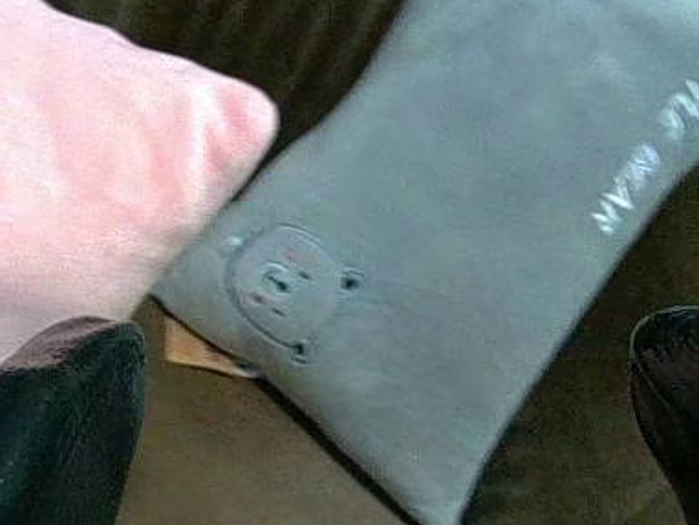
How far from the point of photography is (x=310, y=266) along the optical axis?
1.589 ft

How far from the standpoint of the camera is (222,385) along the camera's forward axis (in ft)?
1.670

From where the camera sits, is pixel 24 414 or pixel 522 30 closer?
pixel 24 414

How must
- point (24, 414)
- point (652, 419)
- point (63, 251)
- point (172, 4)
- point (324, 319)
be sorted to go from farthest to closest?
point (172, 4) > point (324, 319) > point (63, 251) > point (652, 419) > point (24, 414)

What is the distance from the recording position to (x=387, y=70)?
0.527 m

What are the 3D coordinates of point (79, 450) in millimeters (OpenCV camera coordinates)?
(-28, 20, 77)

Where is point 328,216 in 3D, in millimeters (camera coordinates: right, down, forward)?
(-14, -30, 491)

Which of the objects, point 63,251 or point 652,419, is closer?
point 652,419

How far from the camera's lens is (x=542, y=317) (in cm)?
48.7

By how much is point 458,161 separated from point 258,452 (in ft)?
0.755

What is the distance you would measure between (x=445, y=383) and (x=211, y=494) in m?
0.163

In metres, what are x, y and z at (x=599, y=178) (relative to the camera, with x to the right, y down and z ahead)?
(0.162, -0.054, 0.484)

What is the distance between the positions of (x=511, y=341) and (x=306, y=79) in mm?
304

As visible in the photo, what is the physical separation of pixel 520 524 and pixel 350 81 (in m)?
0.384

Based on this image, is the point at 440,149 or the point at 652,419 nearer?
the point at 652,419

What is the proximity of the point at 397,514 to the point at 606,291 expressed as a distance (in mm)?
221

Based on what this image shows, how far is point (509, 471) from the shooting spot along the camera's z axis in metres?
0.534

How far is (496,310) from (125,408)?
15.80 inches

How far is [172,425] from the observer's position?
0.457 m

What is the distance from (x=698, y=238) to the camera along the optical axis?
537 millimetres

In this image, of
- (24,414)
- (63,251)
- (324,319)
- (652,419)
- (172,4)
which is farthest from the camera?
(172,4)

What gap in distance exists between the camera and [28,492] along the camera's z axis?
0.211 feet

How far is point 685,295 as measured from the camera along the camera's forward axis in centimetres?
52.1
